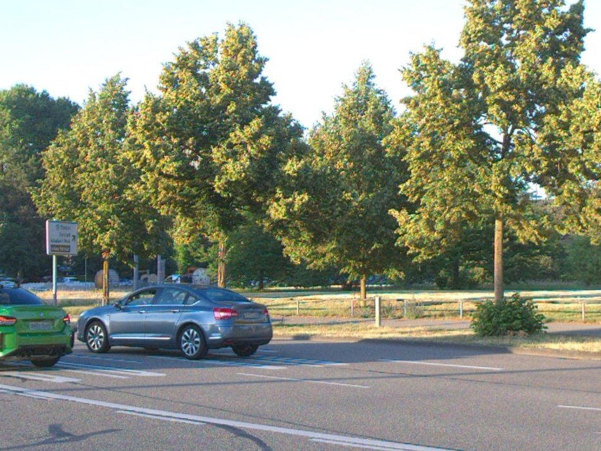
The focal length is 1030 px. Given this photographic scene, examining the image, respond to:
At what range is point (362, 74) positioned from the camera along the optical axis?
4071cm

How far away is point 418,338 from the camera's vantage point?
2625 centimetres

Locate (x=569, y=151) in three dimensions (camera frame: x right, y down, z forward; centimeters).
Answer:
(700, -183, 2683)

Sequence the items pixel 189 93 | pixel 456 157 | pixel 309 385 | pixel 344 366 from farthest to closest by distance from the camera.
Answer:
pixel 189 93
pixel 456 157
pixel 344 366
pixel 309 385

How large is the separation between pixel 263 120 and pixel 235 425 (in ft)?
72.0

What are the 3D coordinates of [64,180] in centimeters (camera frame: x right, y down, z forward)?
(-1079, -196, 4716)

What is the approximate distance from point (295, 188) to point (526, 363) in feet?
46.2

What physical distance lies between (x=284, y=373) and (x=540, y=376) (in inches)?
171

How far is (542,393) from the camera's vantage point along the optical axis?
14.5 meters

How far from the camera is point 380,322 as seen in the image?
32246mm

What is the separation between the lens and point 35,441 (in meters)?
9.68

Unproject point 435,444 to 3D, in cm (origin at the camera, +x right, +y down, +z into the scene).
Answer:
(129, 199, 971)

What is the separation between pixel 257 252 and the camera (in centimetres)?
7783

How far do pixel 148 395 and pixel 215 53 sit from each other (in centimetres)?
2199

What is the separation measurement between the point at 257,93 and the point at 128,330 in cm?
1404

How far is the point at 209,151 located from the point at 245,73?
8.63ft

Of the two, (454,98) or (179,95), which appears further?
(179,95)

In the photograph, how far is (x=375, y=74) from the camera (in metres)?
40.6

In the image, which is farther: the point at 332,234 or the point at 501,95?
the point at 332,234

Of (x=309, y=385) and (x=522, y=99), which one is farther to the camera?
(x=522, y=99)

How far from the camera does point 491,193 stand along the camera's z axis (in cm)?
2555

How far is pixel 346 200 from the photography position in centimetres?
3324

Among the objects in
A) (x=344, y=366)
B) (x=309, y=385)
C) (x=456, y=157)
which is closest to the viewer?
(x=309, y=385)
